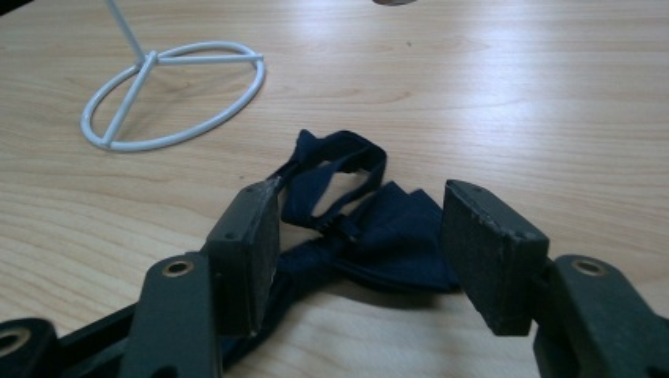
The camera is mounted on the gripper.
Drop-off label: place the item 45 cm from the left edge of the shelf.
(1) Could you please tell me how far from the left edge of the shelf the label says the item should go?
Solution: 45 cm
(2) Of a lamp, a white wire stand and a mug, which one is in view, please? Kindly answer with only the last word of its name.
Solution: Stand
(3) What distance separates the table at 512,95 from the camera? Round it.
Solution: 20 cm.
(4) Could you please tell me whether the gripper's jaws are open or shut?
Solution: The gripper's jaws are open.
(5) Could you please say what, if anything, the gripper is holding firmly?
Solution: The gripper does not appear to be holding anything firmly.
